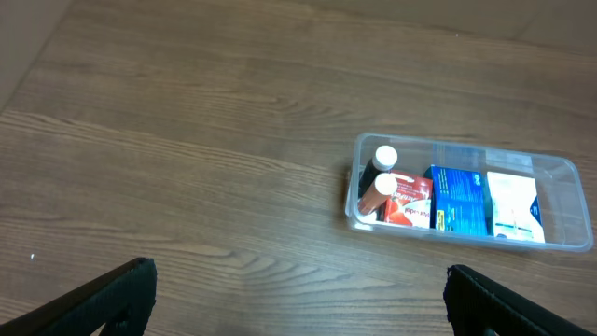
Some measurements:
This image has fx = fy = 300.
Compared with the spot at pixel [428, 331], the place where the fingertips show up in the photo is higher.
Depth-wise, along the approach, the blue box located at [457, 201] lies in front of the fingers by 33 cm.
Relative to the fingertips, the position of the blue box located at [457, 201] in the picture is higher.
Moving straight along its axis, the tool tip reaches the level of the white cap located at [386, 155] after 30 cm.
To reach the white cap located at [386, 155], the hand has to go right.
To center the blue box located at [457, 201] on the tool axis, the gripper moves 24 cm to the right and 18 cm down.
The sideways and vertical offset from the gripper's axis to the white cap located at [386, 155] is 11 cm to the right and 9 cm down.
